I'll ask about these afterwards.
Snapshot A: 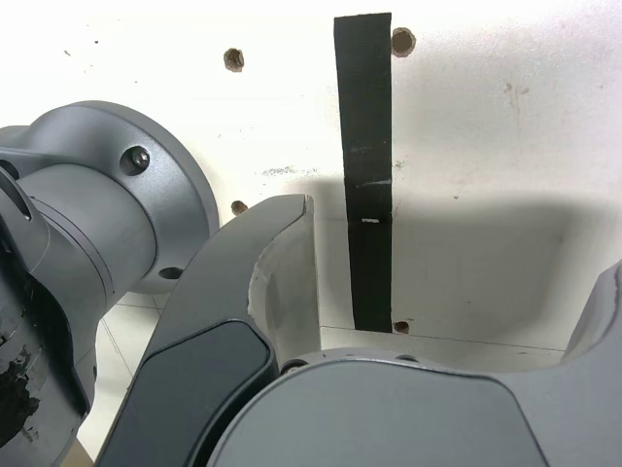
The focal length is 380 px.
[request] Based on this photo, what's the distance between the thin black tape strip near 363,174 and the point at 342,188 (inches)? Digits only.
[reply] 0.4
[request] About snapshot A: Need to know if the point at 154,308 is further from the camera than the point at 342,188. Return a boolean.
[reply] true
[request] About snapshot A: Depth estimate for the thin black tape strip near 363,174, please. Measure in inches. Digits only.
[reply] 6.3
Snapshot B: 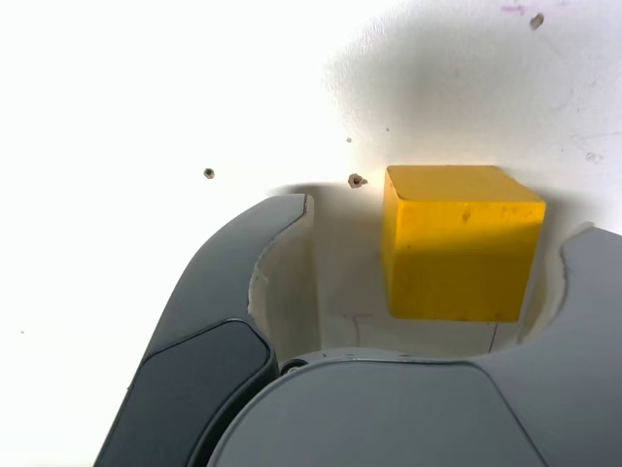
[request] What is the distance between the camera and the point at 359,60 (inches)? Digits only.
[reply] 5.1
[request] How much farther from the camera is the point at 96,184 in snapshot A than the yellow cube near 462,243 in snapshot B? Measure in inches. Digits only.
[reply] 1.9
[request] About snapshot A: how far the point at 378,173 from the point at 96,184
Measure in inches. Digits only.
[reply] 4.7
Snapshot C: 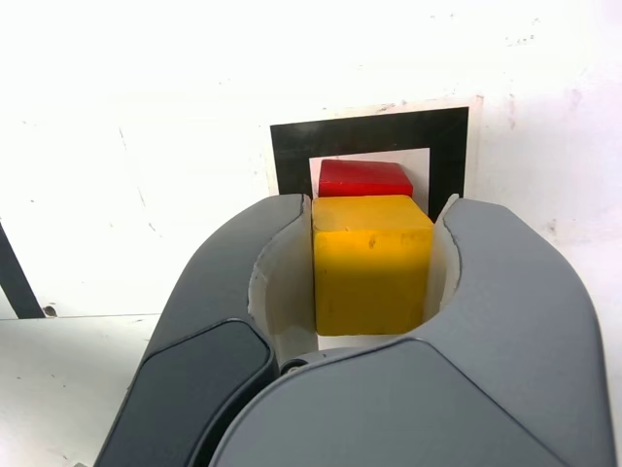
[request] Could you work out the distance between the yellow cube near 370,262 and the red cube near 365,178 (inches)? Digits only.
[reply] 2.3
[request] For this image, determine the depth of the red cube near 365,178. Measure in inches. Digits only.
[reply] 6.5
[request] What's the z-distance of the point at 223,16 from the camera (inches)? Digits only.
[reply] 6.8
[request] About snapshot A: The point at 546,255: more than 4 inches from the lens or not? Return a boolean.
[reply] true
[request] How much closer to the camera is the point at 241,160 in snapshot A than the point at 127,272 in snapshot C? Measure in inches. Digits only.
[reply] 2.4
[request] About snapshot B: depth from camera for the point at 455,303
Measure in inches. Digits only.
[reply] 4.7
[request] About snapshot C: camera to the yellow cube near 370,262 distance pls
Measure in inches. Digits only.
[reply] 4.6
